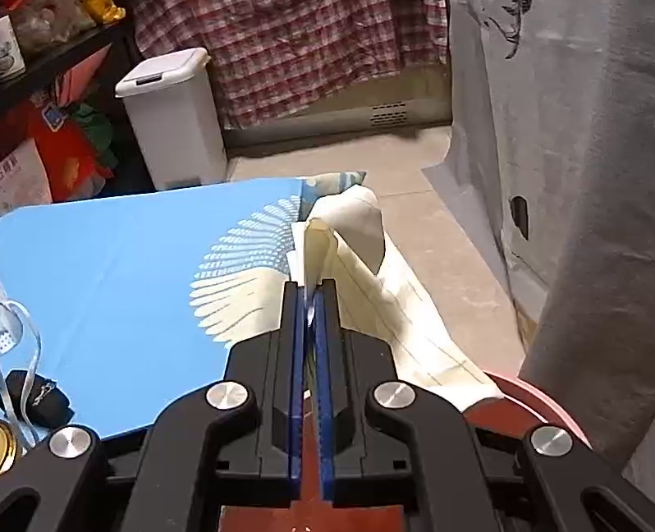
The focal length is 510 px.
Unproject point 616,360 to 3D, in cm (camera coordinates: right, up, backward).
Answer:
(21.0, -7.7, -32.3)

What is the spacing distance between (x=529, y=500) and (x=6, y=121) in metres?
1.024

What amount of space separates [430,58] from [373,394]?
1.241 m

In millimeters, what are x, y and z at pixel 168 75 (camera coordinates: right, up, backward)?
(-349, 408, -1008)

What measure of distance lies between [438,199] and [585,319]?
0.759 m

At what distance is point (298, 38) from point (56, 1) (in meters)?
0.616

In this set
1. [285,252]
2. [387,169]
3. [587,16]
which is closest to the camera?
[587,16]

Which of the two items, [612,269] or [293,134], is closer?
[612,269]

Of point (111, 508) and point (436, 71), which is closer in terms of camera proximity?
point (111, 508)

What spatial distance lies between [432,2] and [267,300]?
944mm

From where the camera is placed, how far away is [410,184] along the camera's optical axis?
113.7cm

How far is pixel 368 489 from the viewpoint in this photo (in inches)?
2.92

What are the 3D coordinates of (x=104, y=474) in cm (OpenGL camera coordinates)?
(-3.5, -3.5, -7.2)

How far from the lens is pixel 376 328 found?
13.9 centimetres

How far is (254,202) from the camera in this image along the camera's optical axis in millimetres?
554

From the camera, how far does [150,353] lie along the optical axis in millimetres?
388

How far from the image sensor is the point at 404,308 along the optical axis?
140 millimetres

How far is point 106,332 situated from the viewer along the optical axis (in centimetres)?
41.6

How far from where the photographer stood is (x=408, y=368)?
0.132 meters

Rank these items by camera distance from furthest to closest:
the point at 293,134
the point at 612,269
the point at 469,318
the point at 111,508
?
the point at 293,134
the point at 469,318
the point at 612,269
the point at 111,508

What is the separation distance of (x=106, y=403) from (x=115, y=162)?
3.262 feet

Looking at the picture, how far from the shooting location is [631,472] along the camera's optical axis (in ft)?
1.091

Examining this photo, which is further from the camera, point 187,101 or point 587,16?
point 187,101
